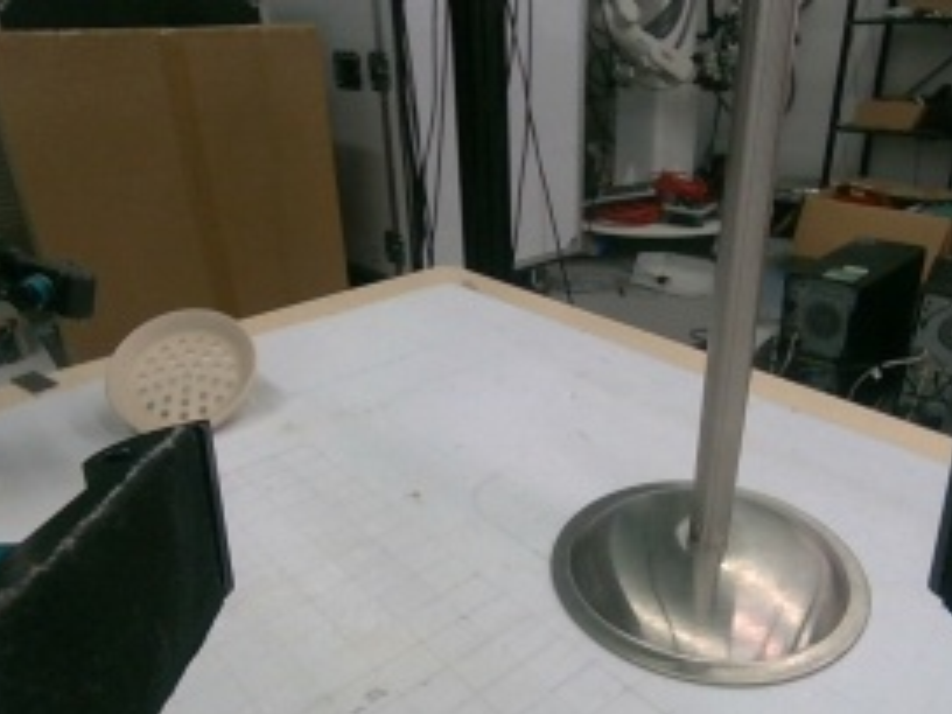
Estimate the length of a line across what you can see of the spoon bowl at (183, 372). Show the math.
True size: about 9.8 cm
Opposite edges: (106, 369), (253, 369)
Apparent size = 253 - 106 = 147 px
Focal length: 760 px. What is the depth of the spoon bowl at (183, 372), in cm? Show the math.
Distance = focal length * true size / apparent size = 760 * 9.8 / 147 = 50.7 cm
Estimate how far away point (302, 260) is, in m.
2.126
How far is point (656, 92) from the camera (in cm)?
296.8
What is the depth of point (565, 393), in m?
0.544
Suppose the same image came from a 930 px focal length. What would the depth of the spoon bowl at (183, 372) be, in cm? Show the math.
Distance = focal length * true size / apparent size = 930 * 9.8 / 147 = 62.0 cm
